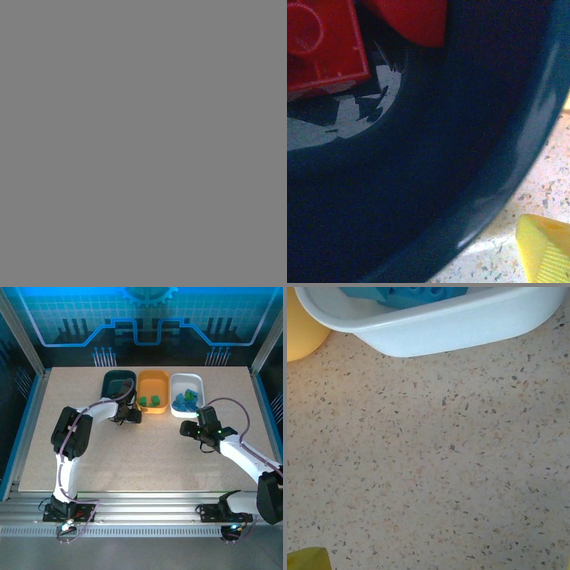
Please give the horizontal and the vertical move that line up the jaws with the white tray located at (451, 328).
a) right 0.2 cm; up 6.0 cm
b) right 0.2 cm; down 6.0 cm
a
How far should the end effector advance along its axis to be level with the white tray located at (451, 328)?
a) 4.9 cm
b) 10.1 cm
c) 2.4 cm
b
